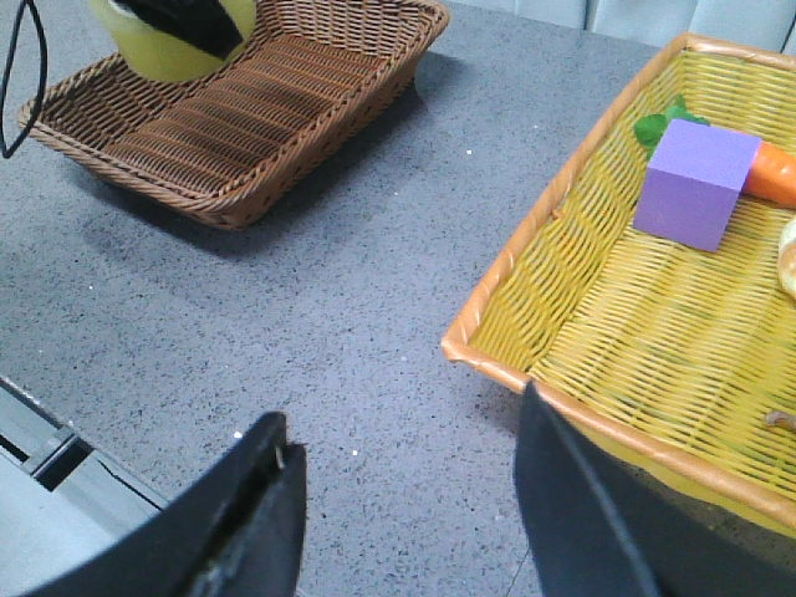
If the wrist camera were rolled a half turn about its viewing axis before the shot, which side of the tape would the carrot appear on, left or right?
Left.
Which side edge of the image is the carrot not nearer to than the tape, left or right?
Left.
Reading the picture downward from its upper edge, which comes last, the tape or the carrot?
The carrot.
